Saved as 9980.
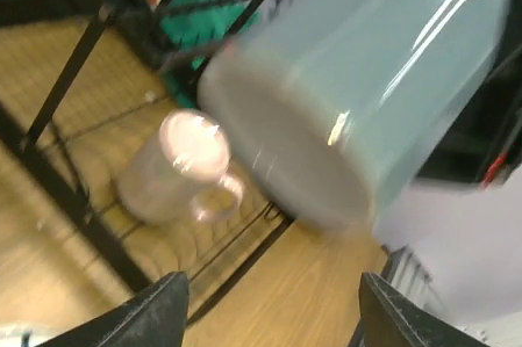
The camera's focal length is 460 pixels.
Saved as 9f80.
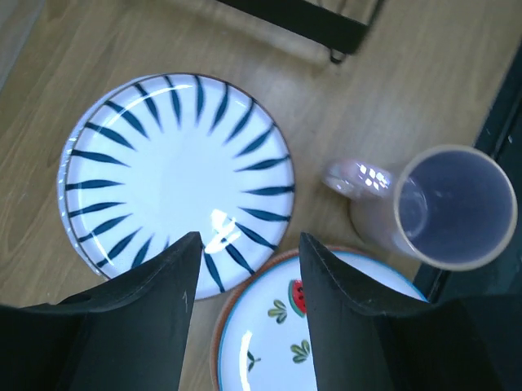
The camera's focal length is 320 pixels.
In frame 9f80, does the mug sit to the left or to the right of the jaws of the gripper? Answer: right
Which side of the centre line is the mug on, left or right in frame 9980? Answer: left
